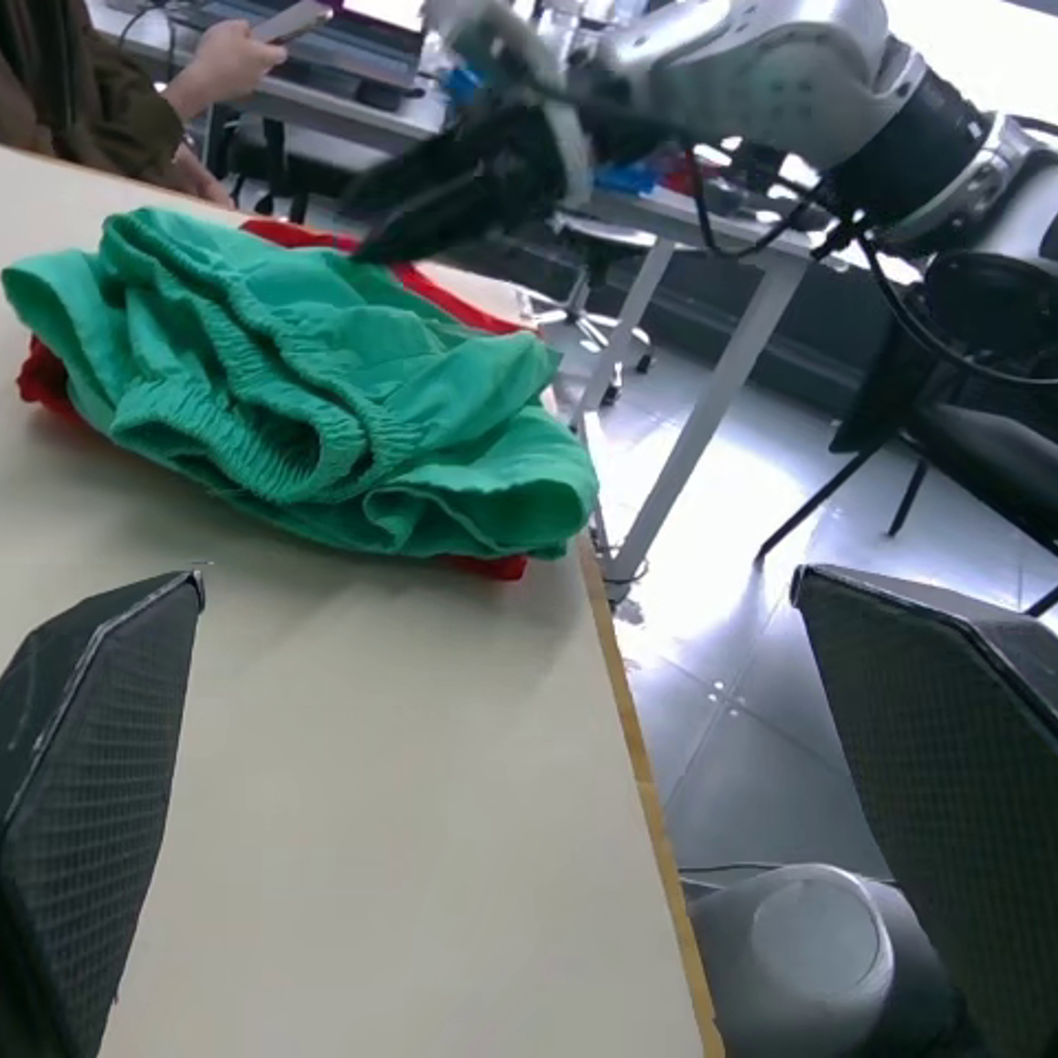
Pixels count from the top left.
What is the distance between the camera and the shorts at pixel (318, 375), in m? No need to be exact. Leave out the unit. 0.31
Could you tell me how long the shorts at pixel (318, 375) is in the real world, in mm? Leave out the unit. 223
